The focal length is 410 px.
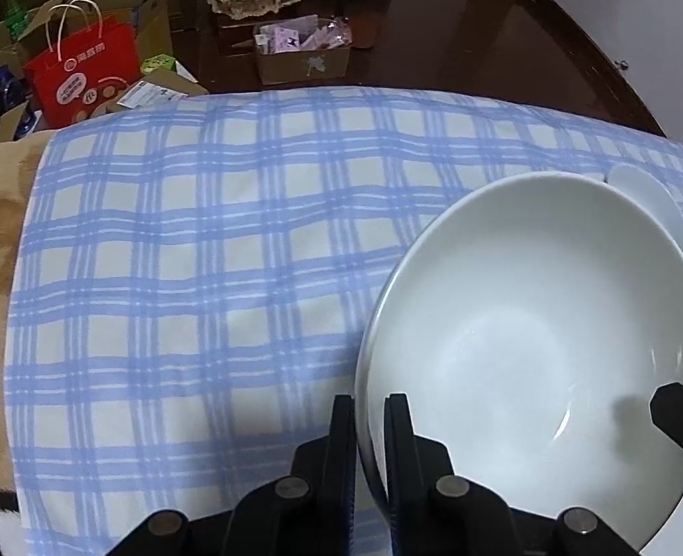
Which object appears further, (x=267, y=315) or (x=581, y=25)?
(x=581, y=25)

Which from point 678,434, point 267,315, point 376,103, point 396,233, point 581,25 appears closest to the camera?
point 678,434

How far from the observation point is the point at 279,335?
267mm

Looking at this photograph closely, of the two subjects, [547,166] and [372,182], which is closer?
[372,182]

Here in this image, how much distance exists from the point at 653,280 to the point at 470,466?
0.10 metres

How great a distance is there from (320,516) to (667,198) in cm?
43.4

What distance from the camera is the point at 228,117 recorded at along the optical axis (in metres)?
0.34

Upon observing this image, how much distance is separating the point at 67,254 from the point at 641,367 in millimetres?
359

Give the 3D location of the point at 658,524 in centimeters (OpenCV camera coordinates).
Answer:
(11.3, 8.8, 9.4)

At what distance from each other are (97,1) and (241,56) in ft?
1.51

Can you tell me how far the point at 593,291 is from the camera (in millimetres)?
146

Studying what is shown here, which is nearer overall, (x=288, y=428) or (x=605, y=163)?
(x=288, y=428)

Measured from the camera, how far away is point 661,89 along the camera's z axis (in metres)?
1.08

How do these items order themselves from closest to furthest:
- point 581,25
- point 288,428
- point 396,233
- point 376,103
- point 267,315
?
point 288,428 → point 267,315 → point 396,233 → point 376,103 → point 581,25

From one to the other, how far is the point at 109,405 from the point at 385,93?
0.35 metres

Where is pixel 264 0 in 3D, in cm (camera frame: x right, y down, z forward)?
(-21.8, -74.0, 90.5)

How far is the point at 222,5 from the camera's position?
0.90 m

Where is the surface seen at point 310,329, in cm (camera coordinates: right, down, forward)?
(-2.0, 3.4, 27.0)

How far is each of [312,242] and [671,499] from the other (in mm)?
267

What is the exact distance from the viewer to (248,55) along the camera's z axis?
1008 mm

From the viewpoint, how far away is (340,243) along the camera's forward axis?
0.30 m

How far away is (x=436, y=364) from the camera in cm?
15.0

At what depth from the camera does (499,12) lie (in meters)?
1.48
